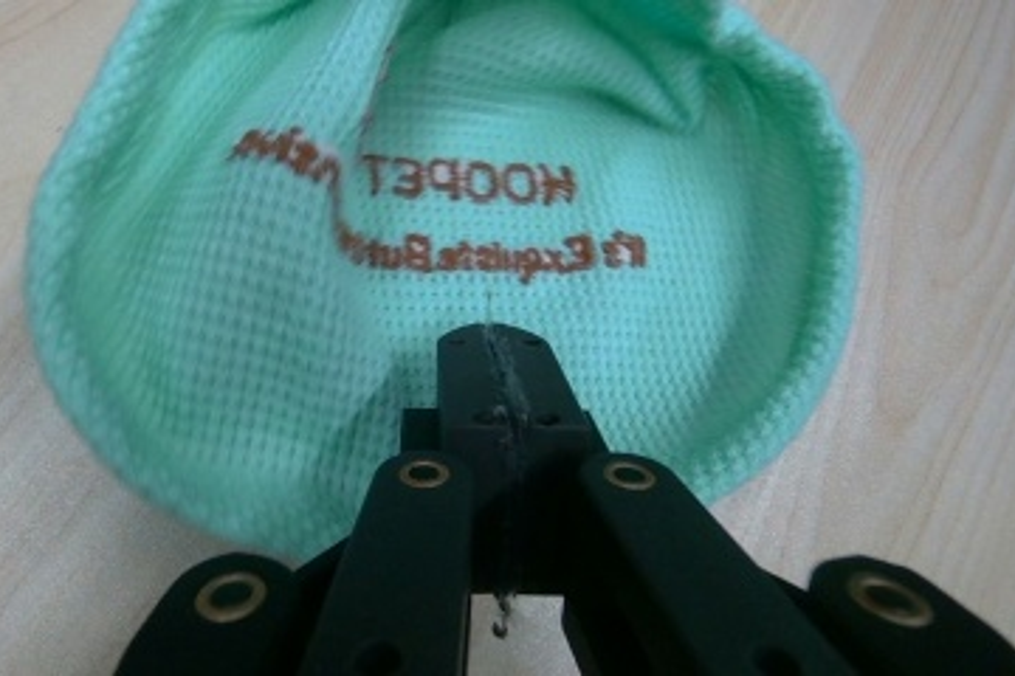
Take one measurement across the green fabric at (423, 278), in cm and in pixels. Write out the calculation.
Real span ≈ 14.8 cm
Edges: (29, 278), (852, 278)
Span in pixels = 852 - 29 = 823 px
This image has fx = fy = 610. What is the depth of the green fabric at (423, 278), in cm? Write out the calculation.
Depth = focal length × real span / span in pixels = 610 × 14.8 / 823 = 11.0 cm
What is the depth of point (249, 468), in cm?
8.8
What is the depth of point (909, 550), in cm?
11.9
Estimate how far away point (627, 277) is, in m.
0.10
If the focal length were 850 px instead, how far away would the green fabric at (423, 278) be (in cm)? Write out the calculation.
Depth = focal length × real span / span in pixels = 850 × 14.8 / 823 = 15.3 cm
